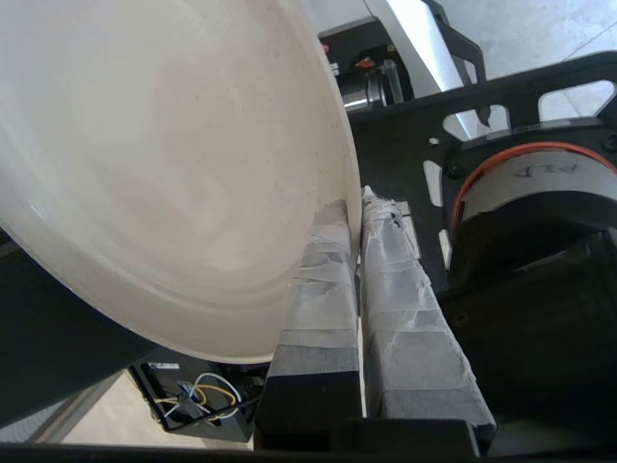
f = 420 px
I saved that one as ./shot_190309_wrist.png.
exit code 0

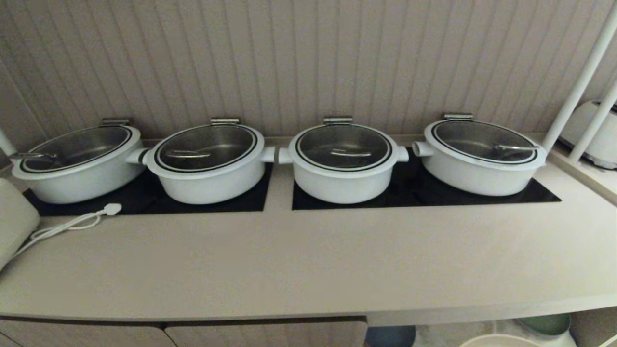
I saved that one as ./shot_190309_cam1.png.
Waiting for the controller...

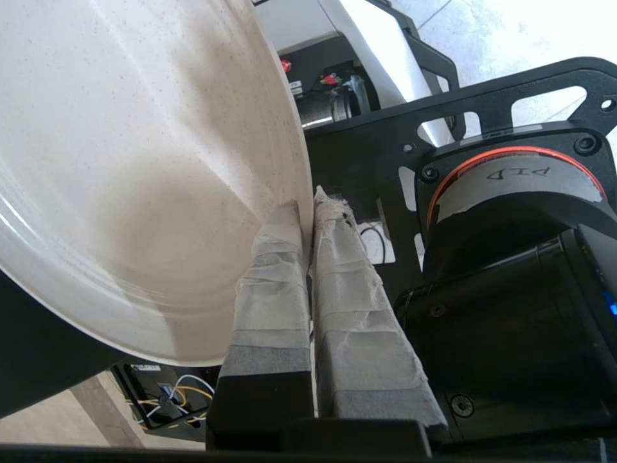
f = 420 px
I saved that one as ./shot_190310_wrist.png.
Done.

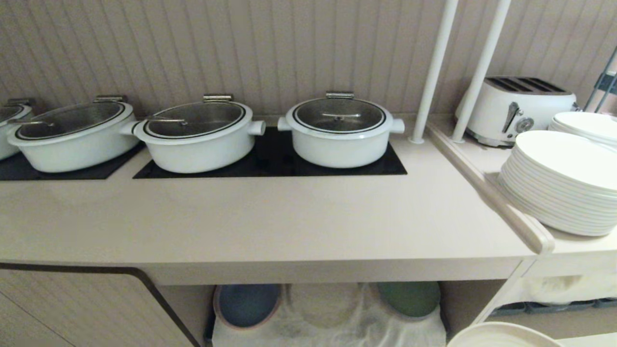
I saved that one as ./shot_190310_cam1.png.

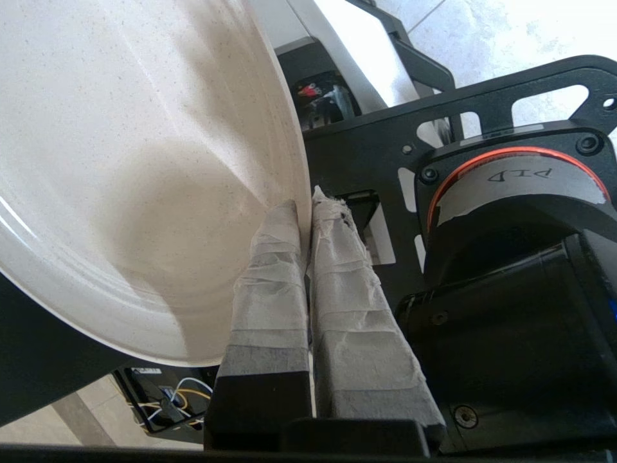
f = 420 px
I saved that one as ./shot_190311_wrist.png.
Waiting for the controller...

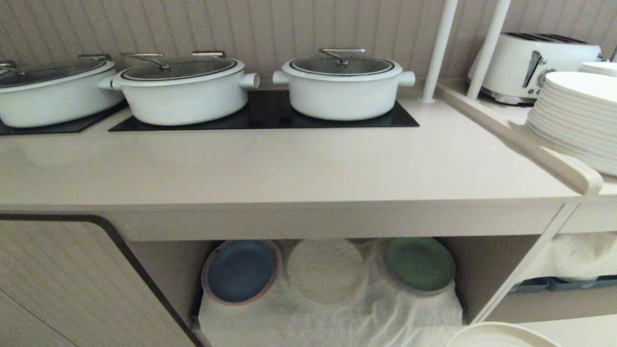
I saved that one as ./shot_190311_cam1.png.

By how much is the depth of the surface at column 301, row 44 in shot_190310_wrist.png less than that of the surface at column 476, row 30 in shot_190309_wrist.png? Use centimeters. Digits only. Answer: 28.4
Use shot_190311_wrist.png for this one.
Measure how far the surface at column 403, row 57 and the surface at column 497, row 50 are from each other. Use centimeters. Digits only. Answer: 26.7
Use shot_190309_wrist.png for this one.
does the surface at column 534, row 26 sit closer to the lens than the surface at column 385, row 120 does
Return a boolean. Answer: false
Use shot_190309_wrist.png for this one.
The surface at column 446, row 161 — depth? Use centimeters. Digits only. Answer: 24.1
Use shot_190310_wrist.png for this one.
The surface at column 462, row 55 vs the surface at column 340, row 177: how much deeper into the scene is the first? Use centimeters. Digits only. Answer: 64.3
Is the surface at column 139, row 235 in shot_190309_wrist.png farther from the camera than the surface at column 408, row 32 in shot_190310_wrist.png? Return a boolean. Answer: false
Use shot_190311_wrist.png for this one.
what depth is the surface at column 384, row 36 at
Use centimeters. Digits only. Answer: 61.1
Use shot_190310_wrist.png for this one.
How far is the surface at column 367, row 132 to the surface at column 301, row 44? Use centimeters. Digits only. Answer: 58.0
